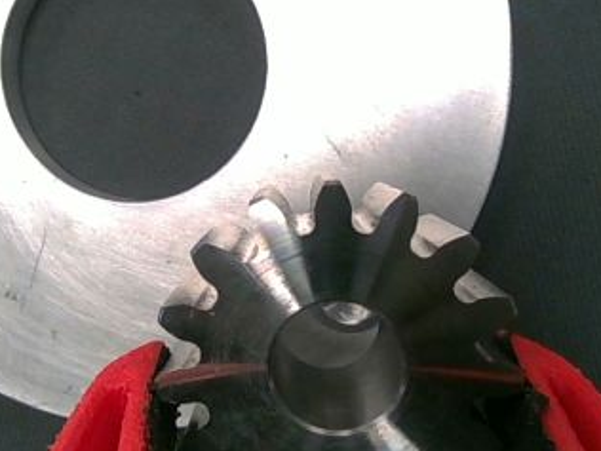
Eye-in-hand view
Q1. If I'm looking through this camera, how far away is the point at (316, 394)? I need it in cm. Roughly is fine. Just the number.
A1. 9

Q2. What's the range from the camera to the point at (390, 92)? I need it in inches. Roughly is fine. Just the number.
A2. 5

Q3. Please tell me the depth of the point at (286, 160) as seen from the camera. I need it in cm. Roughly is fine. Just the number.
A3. 13

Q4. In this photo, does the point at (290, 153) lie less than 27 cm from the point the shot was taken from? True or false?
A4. True.

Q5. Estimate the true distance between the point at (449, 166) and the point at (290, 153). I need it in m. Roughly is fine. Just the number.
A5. 0.03

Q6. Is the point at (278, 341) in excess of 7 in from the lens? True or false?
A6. False.

